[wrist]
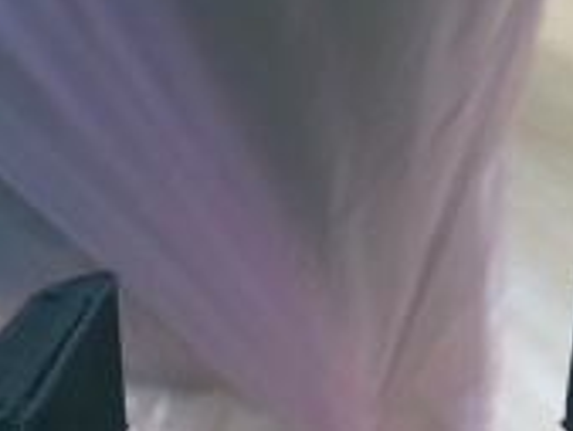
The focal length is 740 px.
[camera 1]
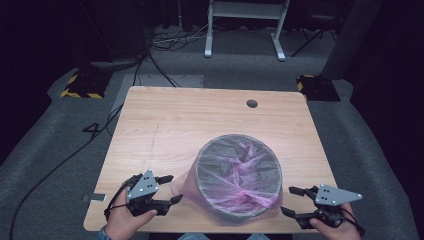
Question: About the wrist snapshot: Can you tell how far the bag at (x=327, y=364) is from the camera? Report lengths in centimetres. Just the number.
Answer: 20.9

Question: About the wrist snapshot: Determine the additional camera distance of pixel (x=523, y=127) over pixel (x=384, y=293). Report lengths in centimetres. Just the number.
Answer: 6.4

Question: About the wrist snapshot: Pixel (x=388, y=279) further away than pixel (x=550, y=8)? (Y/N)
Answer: N

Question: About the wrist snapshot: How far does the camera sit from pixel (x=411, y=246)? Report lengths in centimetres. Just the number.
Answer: 22.9

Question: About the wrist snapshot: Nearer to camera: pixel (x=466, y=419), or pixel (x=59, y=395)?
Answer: pixel (x=59, y=395)

